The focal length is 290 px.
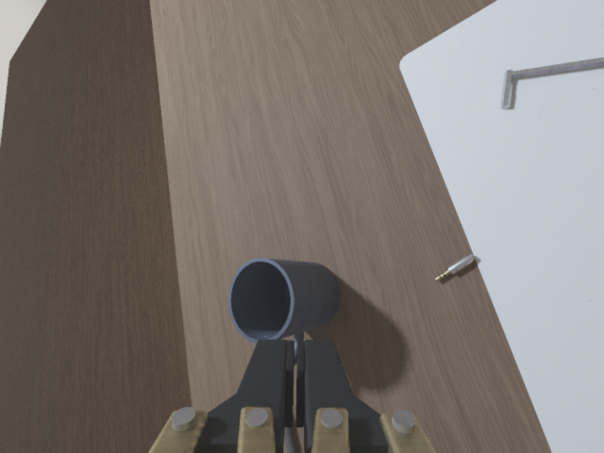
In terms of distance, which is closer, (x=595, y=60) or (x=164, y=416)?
(x=595, y=60)

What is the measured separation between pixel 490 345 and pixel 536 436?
6.2cm

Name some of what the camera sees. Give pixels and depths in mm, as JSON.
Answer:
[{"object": "mug", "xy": [271, 298], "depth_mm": 301}, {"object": "plug", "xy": [457, 266], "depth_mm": 236}, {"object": "hex key", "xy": [542, 71], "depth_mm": 228}]

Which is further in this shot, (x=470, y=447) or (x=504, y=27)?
(x=504, y=27)

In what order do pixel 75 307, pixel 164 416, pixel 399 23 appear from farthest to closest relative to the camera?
pixel 75 307 → pixel 164 416 → pixel 399 23

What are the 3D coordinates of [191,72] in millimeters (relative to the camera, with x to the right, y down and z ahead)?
(-192, -267, 496)

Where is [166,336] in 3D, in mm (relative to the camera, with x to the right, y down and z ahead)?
(-688, 558, 1452)

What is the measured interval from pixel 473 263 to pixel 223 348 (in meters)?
0.30

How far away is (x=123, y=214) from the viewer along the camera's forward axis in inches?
72.99

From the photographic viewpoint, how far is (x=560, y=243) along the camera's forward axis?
0.691 feet

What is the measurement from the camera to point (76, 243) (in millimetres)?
2141

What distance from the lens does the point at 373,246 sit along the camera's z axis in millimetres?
283

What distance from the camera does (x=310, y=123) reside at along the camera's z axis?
1.137ft

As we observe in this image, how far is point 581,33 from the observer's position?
0.22 metres

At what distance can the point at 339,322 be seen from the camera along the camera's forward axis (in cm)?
29.0

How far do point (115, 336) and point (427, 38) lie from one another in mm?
2044

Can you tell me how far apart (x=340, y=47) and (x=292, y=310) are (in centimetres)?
30.7

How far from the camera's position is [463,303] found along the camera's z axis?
0.24 meters
